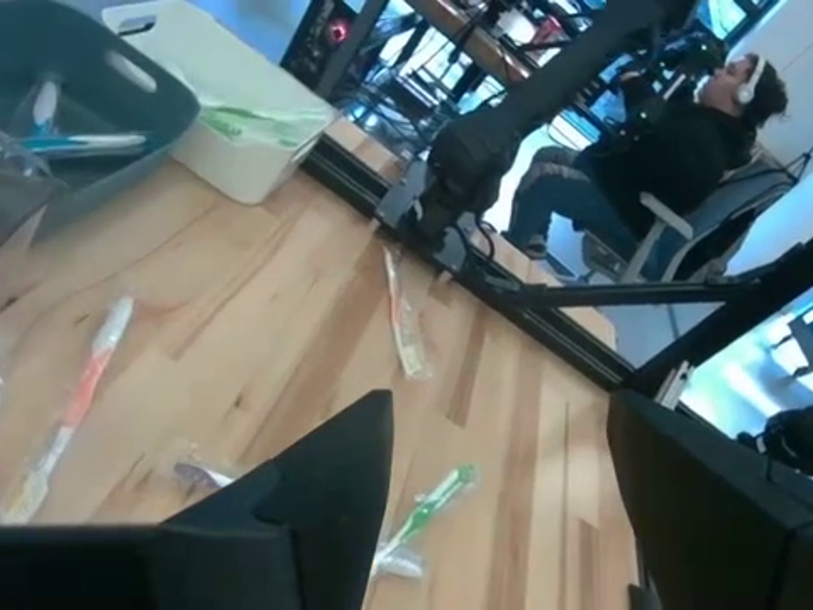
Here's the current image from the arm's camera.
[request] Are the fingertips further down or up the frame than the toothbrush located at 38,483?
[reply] up
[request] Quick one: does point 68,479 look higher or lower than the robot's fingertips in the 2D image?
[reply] lower
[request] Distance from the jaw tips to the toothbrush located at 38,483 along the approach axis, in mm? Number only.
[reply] 150
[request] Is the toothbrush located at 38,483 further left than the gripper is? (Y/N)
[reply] Y
